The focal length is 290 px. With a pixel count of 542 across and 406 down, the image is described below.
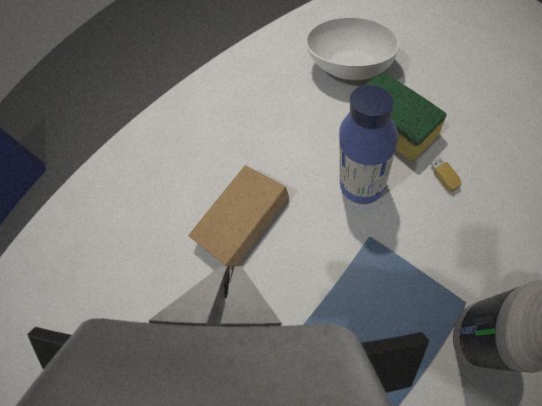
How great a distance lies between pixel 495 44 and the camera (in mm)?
330

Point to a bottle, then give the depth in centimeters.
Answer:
[367, 145], 19.4 centimeters

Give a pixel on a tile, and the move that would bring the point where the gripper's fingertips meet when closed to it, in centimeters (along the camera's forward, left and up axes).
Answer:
[389,304], offset (7.2, -12.1, -4.8)

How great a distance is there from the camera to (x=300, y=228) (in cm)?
27.0

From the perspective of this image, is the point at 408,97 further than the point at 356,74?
No

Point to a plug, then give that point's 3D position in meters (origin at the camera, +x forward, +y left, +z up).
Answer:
[446, 174], at (0.251, -0.175, 0.028)

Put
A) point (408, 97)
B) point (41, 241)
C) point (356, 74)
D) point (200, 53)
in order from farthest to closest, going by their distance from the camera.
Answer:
point (200, 53) → point (41, 241) → point (356, 74) → point (408, 97)

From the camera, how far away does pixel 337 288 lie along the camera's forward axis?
0.766ft

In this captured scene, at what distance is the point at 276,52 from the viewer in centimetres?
39.9

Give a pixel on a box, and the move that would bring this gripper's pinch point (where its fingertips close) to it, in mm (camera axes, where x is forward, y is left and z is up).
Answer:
(240, 216), offset (118, 8, 24)

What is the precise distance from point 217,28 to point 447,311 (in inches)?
81.01

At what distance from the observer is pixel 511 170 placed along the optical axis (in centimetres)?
24.4

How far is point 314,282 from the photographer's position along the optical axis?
0.245 meters

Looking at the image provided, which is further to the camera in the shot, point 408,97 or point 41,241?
point 41,241

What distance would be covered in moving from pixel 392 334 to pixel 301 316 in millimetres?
80

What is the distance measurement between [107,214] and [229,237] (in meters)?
0.188

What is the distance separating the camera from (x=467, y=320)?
0.179m

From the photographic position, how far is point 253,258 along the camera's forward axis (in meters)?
0.266

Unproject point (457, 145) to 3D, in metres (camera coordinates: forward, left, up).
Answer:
(0.272, -0.209, 0.064)

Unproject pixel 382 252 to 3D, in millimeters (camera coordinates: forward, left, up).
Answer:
(239, -98, -43)

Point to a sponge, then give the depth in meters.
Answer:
(411, 117), 0.259 meters

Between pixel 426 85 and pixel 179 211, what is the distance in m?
0.344

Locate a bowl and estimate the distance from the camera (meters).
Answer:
[352, 46], 0.361 meters
